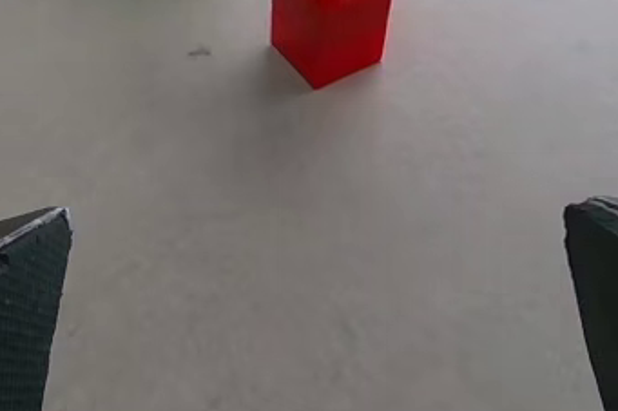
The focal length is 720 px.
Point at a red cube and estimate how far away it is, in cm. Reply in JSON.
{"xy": [332, 11], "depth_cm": 21.5}
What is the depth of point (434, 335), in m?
0.177
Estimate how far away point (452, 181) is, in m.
0.209
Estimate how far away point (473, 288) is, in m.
0.186
